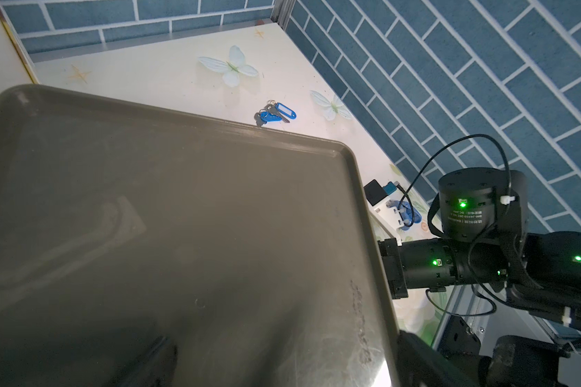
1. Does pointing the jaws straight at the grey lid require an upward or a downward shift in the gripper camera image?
up
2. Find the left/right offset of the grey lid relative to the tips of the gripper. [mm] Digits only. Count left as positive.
67
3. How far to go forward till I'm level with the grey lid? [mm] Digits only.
36
